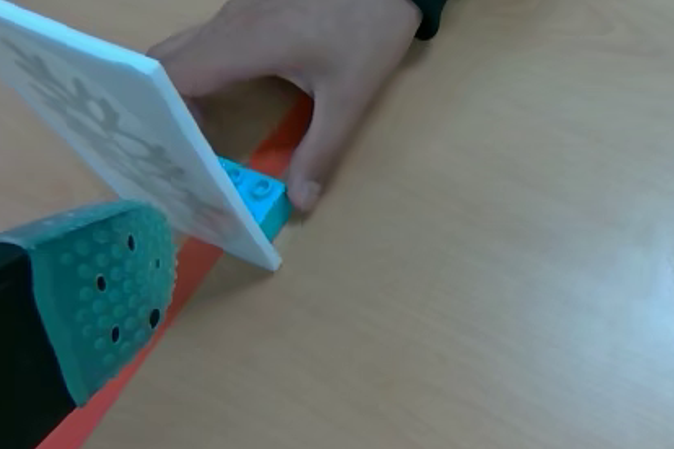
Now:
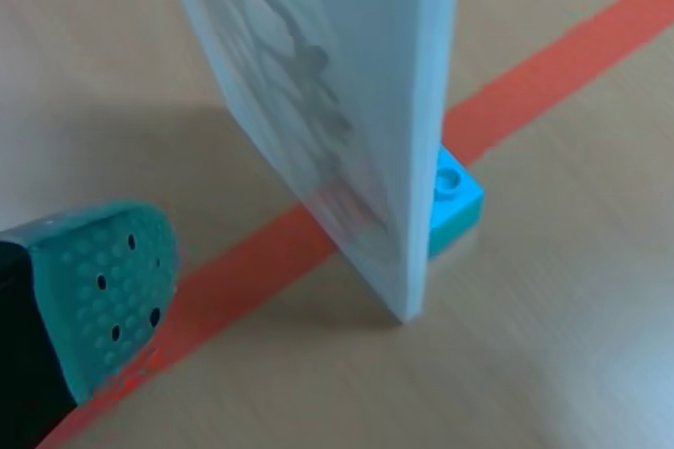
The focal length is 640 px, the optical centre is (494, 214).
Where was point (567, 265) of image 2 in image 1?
[350, 207]
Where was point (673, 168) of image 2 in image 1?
[394, 132]
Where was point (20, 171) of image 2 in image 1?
hidden
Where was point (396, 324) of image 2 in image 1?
[268, 274]
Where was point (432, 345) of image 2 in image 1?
[291, 276]
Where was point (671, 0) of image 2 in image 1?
hidden
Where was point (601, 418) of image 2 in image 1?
[392, 275]
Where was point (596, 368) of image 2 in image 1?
[382, 252]
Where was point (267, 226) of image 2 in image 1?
[177, 254]
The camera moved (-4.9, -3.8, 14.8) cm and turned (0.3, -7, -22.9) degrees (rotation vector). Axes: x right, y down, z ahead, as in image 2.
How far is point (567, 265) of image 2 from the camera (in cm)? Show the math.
Match in image 1: (350, 207)
Lens distortion: small
Without the rotation = (350, 207) rotated by (-0.3, 7, 22.9) degrees = (441, 171)
Shift in x = 441 - 567 = -126 px
Pixels from centre = 441 - 494 = -53 px
Depth = (focal length * move right - pixels from centre * move ahead) / shift = (640 * (-4.9) - (-53) * 14.8) / (-126) = (-3136 - (-784.4)) / (-126) = -2351.6 / (-126) = 18.7 cm
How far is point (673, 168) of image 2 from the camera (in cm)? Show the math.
Match in image 1: (394, 132)
Lens distortion: small
Without the rotation = (394, 132) rotated by (-0.3, 7, 22.9) degrees = (510, 119)
Shift in x = 510 - 673 = -163 px
Pixels from centre = 510 - 494 = 16 px
Depth = (focal length * move right - pixels from centre * move ahead) / shift = (640 * (-4.9) - 16 * 14.8) / (-163) = (-3136 - 236.8) / (-163) = -3372.8 / (-163) = 20.7 cm
